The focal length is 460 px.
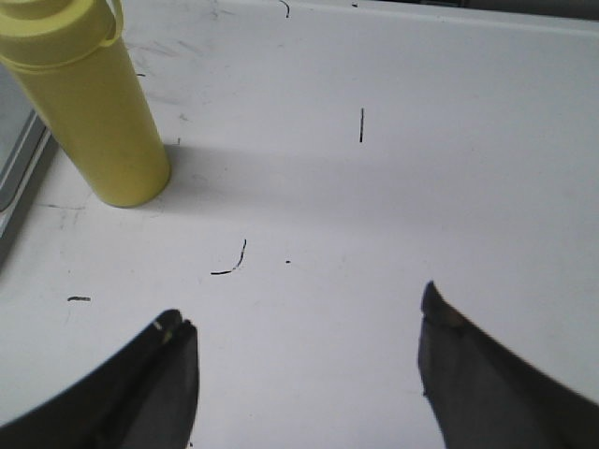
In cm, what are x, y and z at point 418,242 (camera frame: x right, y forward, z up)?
(9.3, 35.1, -2.2)

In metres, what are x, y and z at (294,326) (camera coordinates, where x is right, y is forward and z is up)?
(-0.002, 0.318, -0.078)

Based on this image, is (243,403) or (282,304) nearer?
(243,403)

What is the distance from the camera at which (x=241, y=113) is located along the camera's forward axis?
0.406 meters

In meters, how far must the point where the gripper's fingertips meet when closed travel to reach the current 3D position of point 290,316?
0.209

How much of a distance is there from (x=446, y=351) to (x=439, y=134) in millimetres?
333

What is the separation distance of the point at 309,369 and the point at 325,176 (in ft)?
0.502

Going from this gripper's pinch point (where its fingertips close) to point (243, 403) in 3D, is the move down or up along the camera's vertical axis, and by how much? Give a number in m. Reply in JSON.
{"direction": "down", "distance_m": 0.089}

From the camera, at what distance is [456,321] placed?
0.325 ft

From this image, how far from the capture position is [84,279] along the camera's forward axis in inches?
13.00

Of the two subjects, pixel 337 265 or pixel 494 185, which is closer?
pixel 337 265

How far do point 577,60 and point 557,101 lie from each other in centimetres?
6.3

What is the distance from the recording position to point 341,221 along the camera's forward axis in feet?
1.176

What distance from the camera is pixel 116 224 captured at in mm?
351

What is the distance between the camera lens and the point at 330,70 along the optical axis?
1.423 feet

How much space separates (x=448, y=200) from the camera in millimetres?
370

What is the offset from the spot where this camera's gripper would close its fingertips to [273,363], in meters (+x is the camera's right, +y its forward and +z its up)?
(-0.018, 0.190, -0.067)

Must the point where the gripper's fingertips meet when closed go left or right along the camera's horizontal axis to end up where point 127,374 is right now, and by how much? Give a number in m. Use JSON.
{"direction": "left", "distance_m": 0.033}

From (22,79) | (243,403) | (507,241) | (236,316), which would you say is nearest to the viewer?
(22,79)

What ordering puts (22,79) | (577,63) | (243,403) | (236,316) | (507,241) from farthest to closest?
(577,63) > (507,241) > (236,316) > (243,403) > (22,79)

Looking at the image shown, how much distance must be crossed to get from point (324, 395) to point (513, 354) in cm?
23.1

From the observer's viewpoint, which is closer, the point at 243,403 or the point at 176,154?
the point at 243,403

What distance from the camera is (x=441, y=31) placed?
46.2 cm

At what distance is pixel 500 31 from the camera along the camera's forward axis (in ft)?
1.523

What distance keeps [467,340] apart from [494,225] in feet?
0.969

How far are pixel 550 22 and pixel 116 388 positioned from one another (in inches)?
21.04

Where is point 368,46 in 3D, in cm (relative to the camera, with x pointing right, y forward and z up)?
(7.0, 45.0, 16.2)
